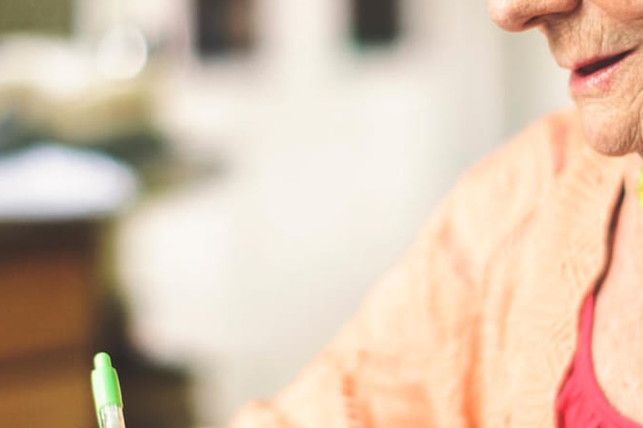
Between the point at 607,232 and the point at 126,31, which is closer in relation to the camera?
the point at 607,232

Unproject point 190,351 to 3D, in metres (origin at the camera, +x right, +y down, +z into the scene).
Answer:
(-0.26, 0.28, 3.06)

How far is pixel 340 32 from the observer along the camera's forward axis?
3.75 m

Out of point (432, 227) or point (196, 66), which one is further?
point (196, 66)

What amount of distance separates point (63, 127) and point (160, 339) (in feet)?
2.35

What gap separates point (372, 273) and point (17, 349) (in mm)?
1574

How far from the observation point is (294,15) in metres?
3.68

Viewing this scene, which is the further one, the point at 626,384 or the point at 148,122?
the point at 148,122

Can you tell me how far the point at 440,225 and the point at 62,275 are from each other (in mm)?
1076

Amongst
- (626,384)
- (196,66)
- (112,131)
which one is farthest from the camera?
(196,66)

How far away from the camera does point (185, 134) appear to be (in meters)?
3.29

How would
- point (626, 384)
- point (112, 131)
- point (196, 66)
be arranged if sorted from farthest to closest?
1. point (196, 66)
2. point (112, 131)
3. point (626, 384)

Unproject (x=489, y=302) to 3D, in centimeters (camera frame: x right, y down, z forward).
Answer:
(15, 8, 132)

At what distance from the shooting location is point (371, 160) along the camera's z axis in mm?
3817

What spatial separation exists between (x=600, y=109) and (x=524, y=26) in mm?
86

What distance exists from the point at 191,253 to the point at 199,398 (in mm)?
723

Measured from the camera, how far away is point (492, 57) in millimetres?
3975

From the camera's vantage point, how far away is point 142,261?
3317mm

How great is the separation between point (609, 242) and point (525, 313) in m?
0.09

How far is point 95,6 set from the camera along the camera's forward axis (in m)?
3.19

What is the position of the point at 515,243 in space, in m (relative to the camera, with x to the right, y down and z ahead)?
(0.17, 0.03, 1.33)

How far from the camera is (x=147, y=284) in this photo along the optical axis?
3.30 metres

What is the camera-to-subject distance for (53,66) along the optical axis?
103 inches
